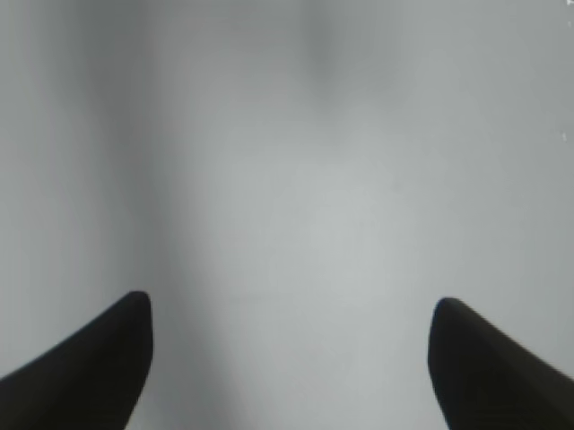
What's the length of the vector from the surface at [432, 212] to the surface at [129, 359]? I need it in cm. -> 19.8 cm.
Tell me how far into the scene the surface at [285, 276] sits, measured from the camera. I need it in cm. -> 26.8 cm.
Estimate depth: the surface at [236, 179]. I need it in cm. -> 25.2 cm.
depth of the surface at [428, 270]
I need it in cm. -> 26.7 cm.
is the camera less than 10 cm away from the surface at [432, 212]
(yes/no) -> No.
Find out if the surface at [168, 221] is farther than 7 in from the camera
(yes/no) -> Yes.
